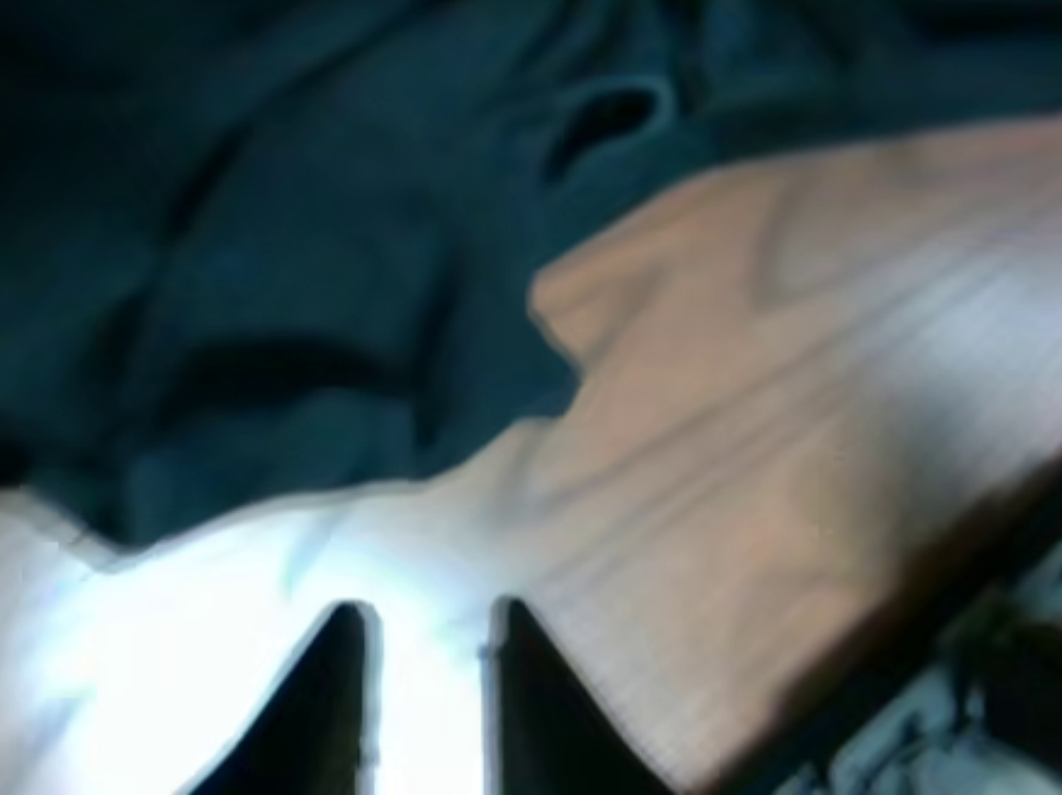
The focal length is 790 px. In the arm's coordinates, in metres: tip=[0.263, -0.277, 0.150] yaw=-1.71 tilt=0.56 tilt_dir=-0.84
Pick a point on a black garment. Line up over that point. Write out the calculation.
Black garment: at (108, 220)
Going straight down, the gripper lands at: (218, 453)
Error right in the image: about -0.031 m
Error up in the image: about 0.068 m
Image right, in the arm's axes = (cos(yaw), sin(yaw)) = (cos(-1.71), sin(-1.71)) = (-0.139, -0.990)
Image up, in the arm's axes = (-sin(yaw), cos(yaw)) = (0.990, -0.139)
Move = error right * image right + error up * image up = -0.031 * (-0.139, -0.990) + 0.068 * (0.990, -0.139) = (0.072, 0.021) m
Goal = tip + move = (0.263, -0.277) + (0.072, 0.021) = (0.335, -0.256) m
Distance to move = sqrt(0.072^2 + 0.021^2) = 0.075 m
Lined up before moving (within 0.02 m)? 0.075 >= 0.02, so no
